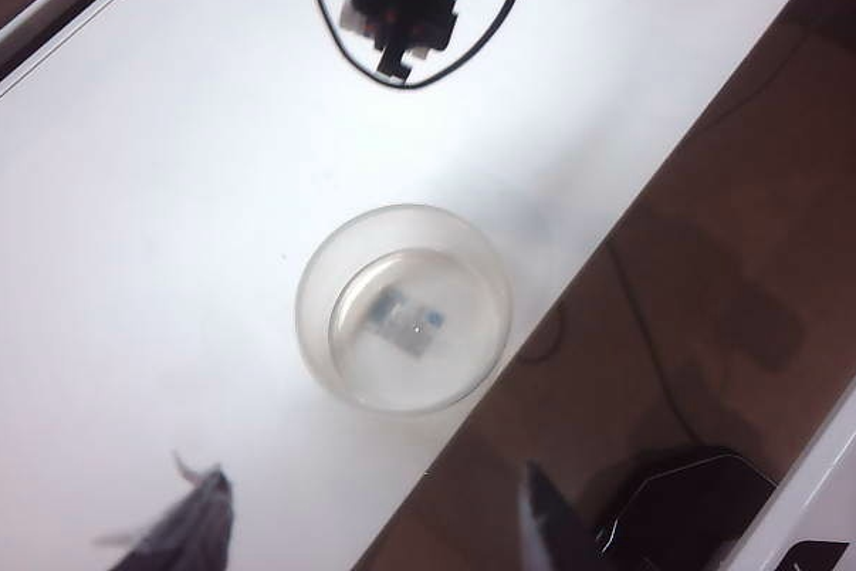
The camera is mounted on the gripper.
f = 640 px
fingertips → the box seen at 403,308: 435 mm
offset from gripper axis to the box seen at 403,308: left: 21 mm, down: 232 mm
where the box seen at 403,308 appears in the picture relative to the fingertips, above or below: above
